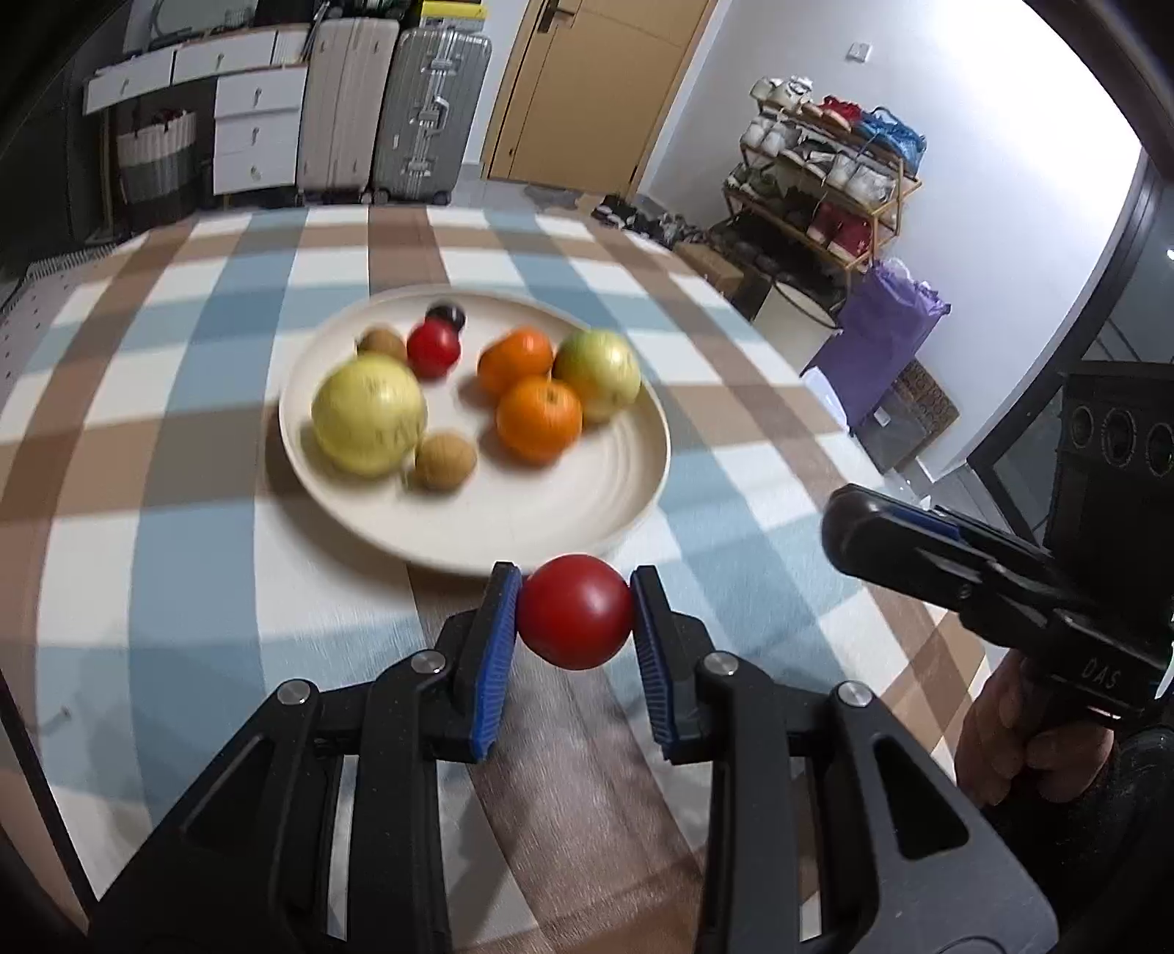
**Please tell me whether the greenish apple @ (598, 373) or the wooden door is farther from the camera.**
the wooden door

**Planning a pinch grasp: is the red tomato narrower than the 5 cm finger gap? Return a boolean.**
true

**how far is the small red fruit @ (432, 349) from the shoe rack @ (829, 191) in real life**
168.5 cm

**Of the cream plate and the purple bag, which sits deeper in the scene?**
the purple bag

